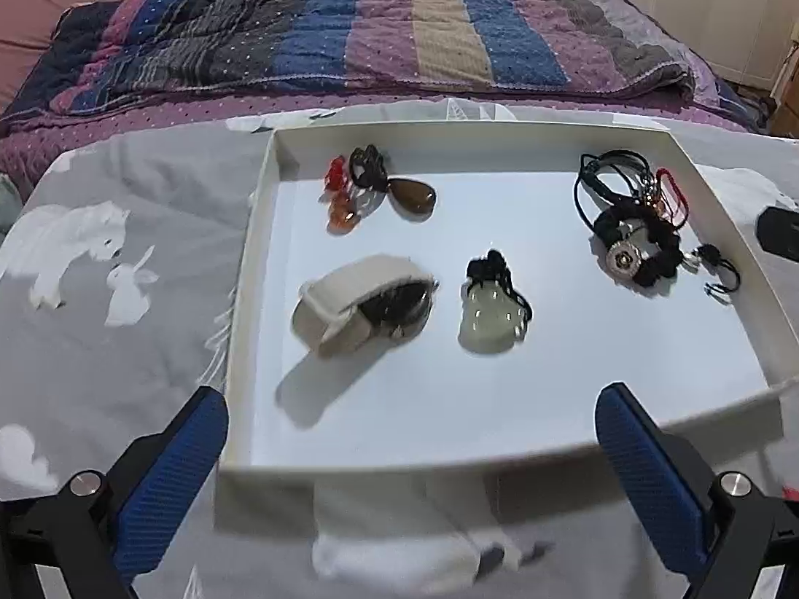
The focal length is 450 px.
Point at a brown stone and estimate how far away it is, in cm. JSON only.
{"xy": [412, 198], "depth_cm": 30.0}
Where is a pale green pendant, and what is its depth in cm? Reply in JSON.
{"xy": [485, 322], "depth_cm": 24.0}
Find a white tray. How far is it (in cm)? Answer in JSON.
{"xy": [744, 267], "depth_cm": 25.3}
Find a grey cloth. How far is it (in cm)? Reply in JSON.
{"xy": [103, 384], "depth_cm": 21.3}
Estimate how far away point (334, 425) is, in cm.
21.0
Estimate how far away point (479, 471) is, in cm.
18.9
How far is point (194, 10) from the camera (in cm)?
117.4
